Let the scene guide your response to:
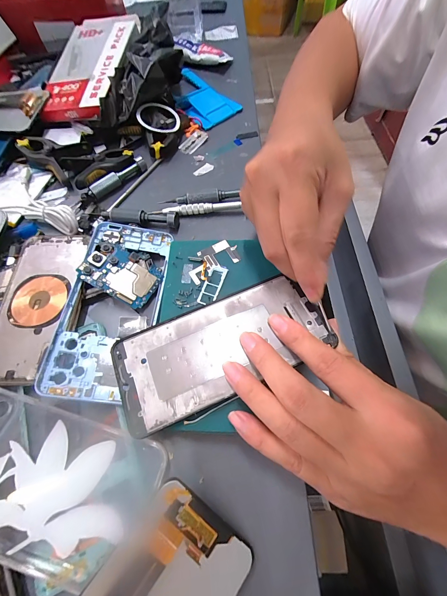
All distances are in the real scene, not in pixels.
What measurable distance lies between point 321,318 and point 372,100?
29.0 centimetres

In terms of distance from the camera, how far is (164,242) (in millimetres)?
271

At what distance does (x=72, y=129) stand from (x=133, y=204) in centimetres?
16.1

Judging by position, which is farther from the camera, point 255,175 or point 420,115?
point 420,115

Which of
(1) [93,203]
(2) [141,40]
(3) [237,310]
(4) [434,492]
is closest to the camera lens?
(4) [434,492]

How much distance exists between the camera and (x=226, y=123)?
1.226 ft

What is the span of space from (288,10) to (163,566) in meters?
2.93

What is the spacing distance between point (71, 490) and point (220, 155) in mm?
364

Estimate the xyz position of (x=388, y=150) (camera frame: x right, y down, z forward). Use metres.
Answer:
(0.862, -0.773, 1.387)

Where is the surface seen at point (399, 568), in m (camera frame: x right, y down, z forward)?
(0.152, 0.235, 0.230)

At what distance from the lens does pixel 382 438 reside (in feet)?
0.46

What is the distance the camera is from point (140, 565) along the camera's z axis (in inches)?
5.88

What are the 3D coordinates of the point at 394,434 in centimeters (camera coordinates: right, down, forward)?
(9.1, 7.2, 14.0)

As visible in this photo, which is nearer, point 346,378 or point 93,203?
point 346,378

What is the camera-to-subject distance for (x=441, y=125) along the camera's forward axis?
22.4 centimetres

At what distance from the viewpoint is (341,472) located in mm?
151

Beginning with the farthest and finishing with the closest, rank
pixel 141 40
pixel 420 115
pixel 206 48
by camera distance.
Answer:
pixel 206 48, pixel 141 40, pixel 420 115

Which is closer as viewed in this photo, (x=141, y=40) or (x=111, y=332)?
(x=111, y=332)

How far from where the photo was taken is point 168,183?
32.1 centimetres

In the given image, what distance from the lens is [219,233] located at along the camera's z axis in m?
0.30

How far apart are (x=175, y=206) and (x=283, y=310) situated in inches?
6.73

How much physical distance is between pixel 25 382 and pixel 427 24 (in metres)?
0.46

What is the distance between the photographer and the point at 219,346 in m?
0.20
